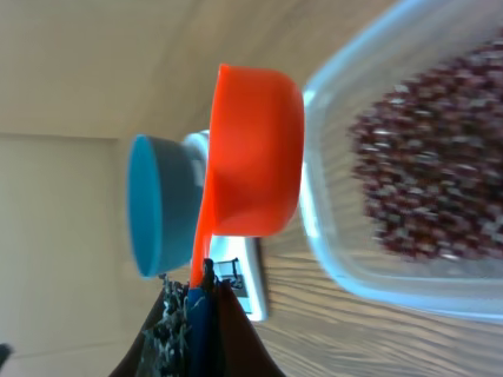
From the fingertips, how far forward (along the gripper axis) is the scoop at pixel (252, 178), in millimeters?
32
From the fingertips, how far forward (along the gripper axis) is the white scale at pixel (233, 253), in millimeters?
258
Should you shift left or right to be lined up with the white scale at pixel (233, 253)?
right
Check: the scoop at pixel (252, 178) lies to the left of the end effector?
No
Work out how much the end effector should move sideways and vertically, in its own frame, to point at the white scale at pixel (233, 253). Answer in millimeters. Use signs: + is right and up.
24, -185
